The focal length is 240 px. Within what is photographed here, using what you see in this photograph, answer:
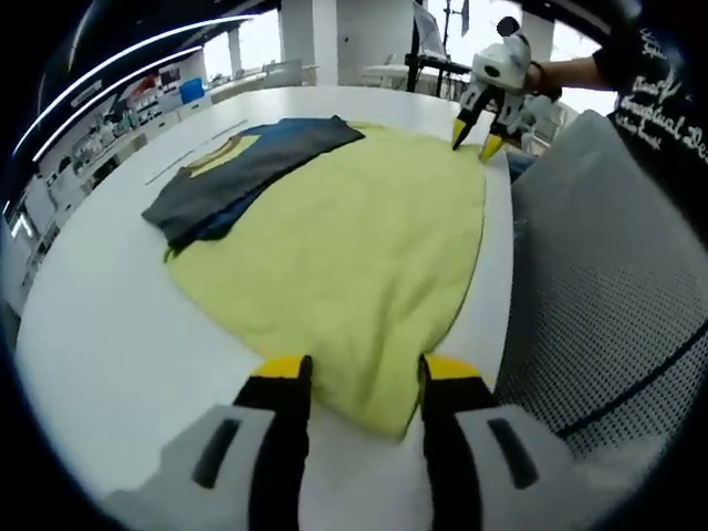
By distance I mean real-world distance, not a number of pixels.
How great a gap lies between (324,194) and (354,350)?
153 mm

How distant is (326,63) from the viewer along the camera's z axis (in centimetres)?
317.7

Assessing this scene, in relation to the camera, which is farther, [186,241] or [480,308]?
[186,241]

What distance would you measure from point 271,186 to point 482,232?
220 millimetres

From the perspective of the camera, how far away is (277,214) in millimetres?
203

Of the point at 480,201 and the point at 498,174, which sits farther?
the point at 498,174

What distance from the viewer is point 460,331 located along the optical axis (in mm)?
132

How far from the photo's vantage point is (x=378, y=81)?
2421mm

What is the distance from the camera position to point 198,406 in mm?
95

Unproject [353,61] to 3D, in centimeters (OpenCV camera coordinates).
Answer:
(-19.4, -416.7, 357.4)

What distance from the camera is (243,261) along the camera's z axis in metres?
0.165

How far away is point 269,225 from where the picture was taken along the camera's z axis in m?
0.193

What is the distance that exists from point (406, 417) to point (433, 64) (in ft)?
3.296

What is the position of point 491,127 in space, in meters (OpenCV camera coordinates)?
(0.183, -0.187, 0.254)

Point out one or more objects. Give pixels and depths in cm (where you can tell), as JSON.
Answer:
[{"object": "grey mesh chair", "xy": [597, 299]}, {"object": "white table", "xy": [100, 332]}, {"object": "yellow garment", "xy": [343, 249], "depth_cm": 17.4}]

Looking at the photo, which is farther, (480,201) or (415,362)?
(480,201)

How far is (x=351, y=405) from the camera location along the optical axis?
0.104m

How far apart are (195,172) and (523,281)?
438mm
